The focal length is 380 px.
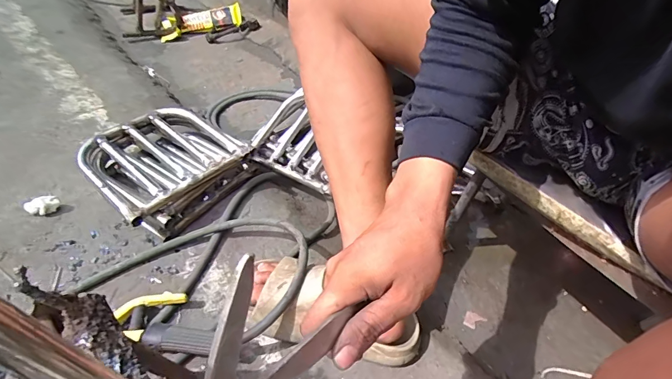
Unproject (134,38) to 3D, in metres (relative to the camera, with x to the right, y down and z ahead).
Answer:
(-0.709, -0.532, 1.330)

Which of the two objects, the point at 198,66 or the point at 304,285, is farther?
the point at 198,66

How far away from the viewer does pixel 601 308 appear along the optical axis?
0.700m

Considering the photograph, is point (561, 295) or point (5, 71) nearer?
point (561, 295)

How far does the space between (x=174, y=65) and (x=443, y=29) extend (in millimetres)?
1131

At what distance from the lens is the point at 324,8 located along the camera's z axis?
0.461 metres

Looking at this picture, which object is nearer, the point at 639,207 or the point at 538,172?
the point at 639,207

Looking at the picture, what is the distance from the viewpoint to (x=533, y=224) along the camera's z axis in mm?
829

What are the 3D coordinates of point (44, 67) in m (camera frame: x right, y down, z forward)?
(-0.823, -0.343, 1.068)

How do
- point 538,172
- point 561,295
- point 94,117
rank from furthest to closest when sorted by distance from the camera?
1. point 94,117
2. point 561,295
3. point 538,172

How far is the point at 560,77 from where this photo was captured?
1.400 ft

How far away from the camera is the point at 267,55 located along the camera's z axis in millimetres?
1323

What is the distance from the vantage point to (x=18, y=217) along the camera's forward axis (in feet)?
2.292

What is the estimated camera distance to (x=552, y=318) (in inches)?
27.14

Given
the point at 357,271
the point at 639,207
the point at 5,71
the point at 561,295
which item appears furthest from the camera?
the point at 5,71

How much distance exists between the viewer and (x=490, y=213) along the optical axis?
0.843m

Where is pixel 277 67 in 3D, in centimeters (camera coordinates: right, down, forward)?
(-20.3, -41.8, 129.9)

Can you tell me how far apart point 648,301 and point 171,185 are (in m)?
0.730

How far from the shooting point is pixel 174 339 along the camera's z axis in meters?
0.522

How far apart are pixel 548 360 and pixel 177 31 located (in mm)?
1465

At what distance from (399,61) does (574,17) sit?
243mm

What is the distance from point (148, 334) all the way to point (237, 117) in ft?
2.175

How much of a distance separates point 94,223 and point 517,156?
0.721 m
